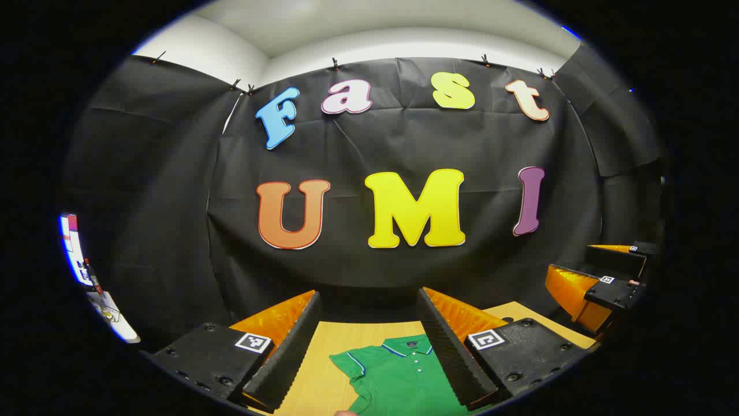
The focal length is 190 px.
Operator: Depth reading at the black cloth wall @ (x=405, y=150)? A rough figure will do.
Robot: About 0.54 meters from the camera.
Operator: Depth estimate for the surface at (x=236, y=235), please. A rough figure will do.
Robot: The depth is 0.57 meters.
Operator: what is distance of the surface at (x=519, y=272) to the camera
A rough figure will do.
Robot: It's about 0.53 meters away.
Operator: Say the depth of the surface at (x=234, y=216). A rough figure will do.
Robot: It's about 0.57 meters away.
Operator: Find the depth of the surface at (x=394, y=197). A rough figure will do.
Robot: 0.56 meters or so.
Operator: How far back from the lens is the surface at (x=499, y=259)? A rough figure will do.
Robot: It's 0.55 meters away.
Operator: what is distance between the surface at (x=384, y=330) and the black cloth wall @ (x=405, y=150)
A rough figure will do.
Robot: The distance is about 0.66 meters.
